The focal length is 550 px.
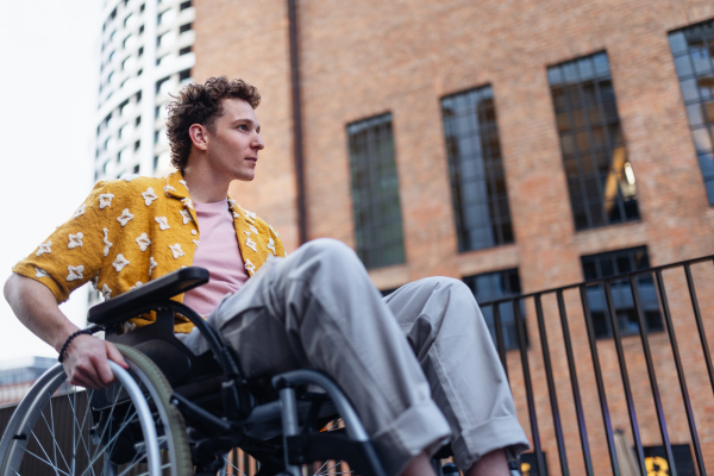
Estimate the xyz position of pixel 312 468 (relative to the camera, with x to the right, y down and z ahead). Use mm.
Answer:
(-307, 1584, 3756)

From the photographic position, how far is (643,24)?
14.0 metres

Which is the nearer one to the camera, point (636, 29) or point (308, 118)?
point (636, 29)

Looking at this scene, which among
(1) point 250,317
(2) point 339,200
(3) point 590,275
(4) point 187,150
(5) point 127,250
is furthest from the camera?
(2) point 339,200

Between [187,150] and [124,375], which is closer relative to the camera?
[124,375]

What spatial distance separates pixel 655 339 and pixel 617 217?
3.14 m

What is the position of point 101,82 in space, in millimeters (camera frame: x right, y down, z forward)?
(-19626, -11940, 41969)

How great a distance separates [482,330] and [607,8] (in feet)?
52.2

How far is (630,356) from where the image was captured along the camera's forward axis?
12.6 metres

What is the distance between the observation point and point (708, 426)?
37.4 ft

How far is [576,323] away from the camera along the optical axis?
12.8m

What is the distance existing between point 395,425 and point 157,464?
20.5 inches

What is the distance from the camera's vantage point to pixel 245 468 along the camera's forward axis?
329 centimetres

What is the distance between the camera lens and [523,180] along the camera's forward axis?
580 inches

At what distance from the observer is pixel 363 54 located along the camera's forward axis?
1733 cm

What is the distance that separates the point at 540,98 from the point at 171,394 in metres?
15.4

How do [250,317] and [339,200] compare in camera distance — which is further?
[339,200]

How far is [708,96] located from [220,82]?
48.7ft

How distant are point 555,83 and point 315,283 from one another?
15.6 metres

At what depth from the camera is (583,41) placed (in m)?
14.6

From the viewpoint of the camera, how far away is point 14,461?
1.42 m

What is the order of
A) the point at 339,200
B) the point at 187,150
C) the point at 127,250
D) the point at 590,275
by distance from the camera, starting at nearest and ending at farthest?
1. the point at 127,250
2. the point at 187,150
3. the point at 590,275
4. the point at 339,200

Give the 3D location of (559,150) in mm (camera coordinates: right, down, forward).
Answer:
(5427, -2340, 14602)
